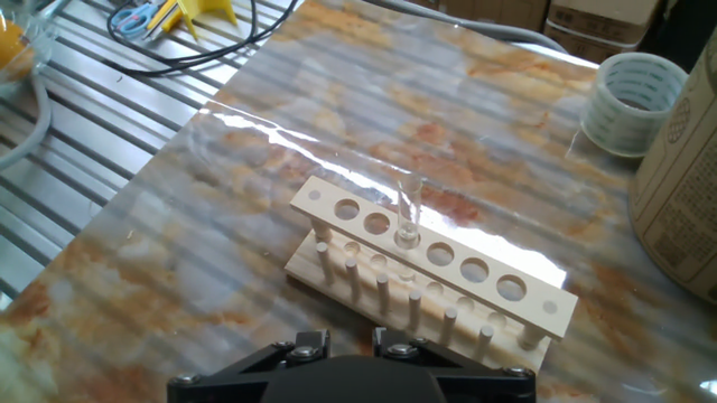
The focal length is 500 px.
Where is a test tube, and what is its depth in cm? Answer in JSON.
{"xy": [404, 239], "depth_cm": 39.3}
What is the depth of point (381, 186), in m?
0.54
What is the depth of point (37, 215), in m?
0.54
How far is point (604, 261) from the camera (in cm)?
47.5
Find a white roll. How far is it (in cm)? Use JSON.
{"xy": [641, 80], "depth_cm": 55.3}
